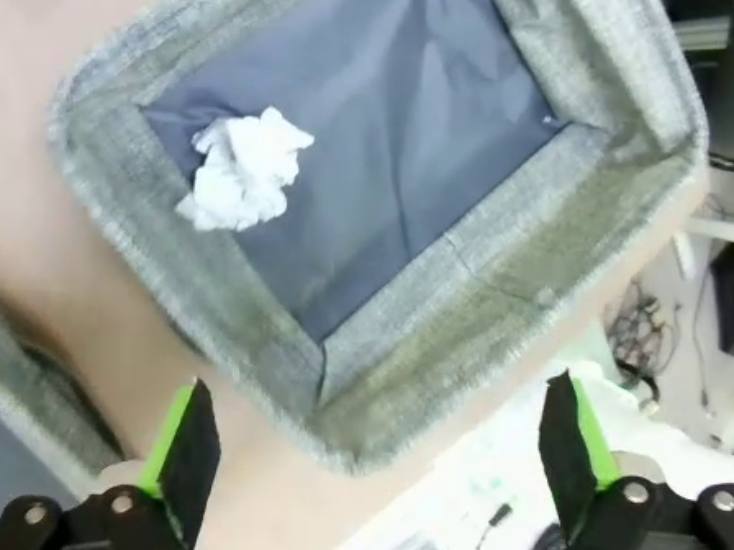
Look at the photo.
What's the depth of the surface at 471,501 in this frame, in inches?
approx. 24.3 inches
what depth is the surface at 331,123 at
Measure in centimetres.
approx. 29.9 centimetres
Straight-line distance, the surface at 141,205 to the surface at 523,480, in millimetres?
approx. 471 millimetres
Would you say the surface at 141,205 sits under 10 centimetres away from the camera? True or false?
false
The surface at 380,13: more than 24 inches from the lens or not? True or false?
false
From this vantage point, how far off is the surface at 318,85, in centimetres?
approx. 29.0 centimetres
